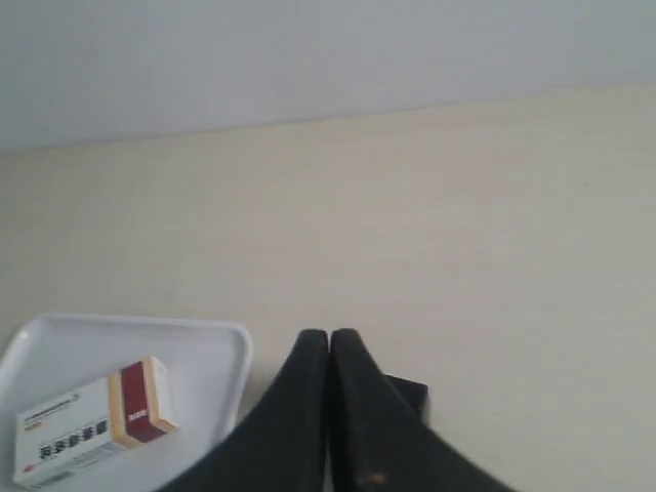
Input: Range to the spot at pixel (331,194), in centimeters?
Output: 56.4 cm
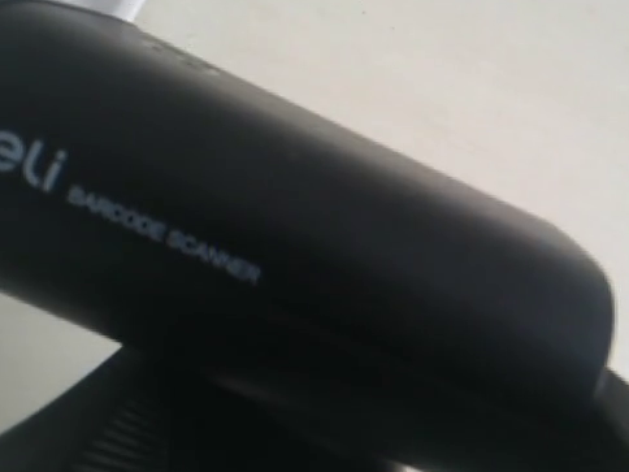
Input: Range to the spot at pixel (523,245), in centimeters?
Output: 8.7 cm
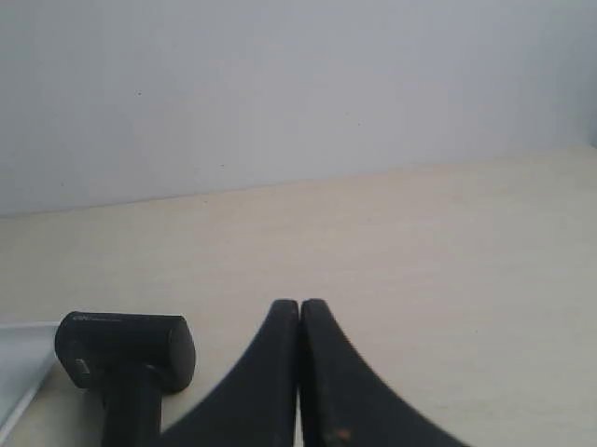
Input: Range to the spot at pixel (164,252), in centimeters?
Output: 57.1 cm
